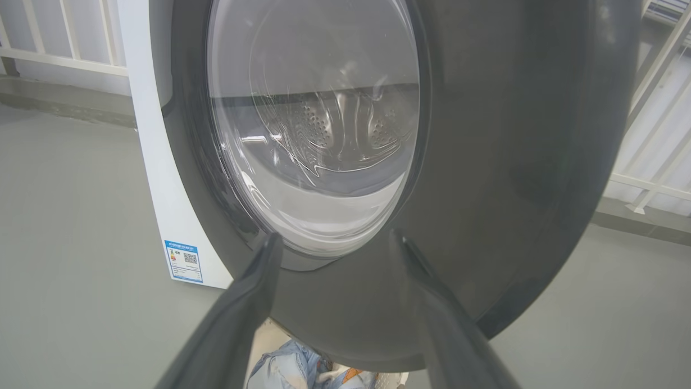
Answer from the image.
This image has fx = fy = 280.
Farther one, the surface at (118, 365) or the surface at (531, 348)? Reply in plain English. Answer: the surface at (531, 348)
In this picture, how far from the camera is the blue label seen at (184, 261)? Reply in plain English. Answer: Close to 559 mm.
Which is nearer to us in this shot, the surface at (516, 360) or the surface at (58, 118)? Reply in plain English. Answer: I'd say the surface at (516, 360).
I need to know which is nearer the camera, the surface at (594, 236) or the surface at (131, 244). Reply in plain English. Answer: Pretty sure it's the surface at (131, 244).
